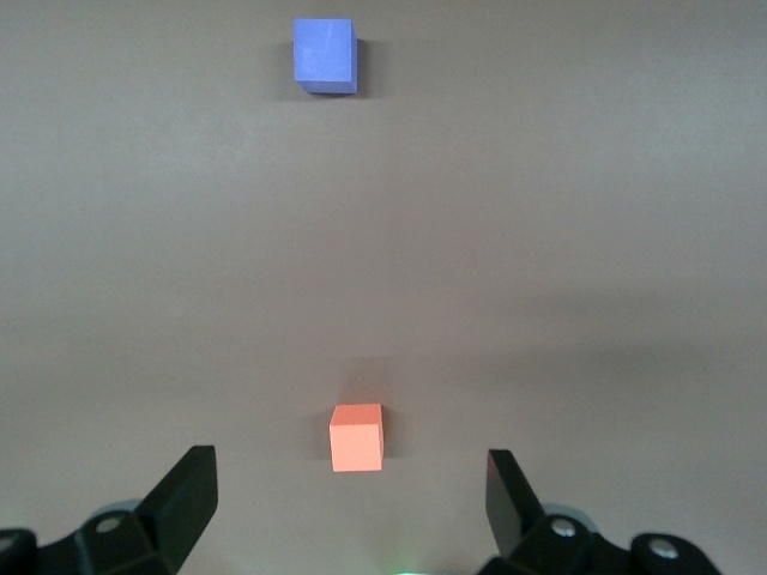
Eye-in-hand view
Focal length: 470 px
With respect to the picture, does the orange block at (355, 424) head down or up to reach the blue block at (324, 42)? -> up
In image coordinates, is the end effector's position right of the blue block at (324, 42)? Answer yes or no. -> Yes.
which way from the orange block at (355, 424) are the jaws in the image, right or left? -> right
